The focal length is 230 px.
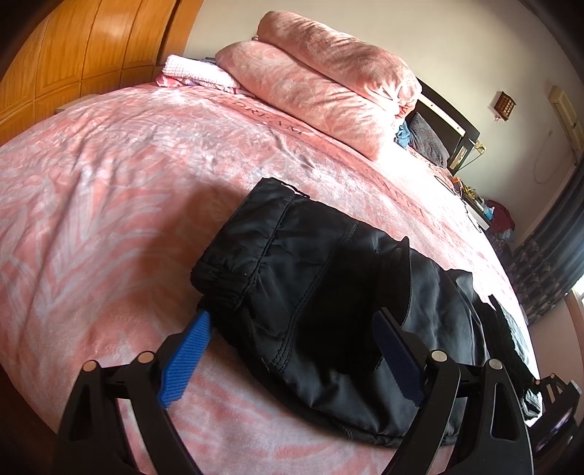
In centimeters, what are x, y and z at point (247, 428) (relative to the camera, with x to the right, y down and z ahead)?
(-2.7, 10.9, 10.1)

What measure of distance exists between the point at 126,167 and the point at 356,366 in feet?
0.984

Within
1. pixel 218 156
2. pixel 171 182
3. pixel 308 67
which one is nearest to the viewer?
pixel 171 182

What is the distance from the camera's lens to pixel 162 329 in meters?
0.125

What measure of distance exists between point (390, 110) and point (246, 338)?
77.0 centimetres

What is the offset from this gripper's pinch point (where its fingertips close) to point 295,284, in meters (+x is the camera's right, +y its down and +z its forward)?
(0.003, -0.011, 0.019)

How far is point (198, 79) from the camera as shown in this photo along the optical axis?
506mm

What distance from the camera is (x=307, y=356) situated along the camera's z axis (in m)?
0.126

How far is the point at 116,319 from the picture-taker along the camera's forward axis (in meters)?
0.111

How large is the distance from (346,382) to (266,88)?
27.80 inches

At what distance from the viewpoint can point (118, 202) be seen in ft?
0.544

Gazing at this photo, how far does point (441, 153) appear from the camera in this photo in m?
1.332

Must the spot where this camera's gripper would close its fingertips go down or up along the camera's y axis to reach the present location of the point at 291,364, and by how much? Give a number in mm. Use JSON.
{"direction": "down", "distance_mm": 32}

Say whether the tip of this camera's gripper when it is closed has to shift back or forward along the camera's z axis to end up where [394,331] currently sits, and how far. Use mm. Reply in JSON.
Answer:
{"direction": "back", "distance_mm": 42}

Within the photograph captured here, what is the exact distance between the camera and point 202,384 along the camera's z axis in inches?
4.38

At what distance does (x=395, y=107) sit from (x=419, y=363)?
790 millimetres

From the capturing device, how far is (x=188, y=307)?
0.471 feet

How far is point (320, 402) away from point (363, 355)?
41mm

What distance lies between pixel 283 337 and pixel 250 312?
24 mm

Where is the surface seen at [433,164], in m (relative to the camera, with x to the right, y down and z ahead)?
(1.019, -0.600, 1.300)

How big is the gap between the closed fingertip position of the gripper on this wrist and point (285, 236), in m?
0.056

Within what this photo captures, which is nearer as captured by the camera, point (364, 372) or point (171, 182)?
point (364, 372)

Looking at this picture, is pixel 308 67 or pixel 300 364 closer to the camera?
pixel 300 364

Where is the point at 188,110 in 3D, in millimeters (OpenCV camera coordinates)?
(-212, -281, 360)

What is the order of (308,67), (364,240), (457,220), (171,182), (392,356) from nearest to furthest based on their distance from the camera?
(392,356) < (364,240) < (171,182) < (308,67) < (457,220)

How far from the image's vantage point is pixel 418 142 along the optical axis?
1287 mm

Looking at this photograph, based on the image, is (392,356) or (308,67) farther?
(308,67)
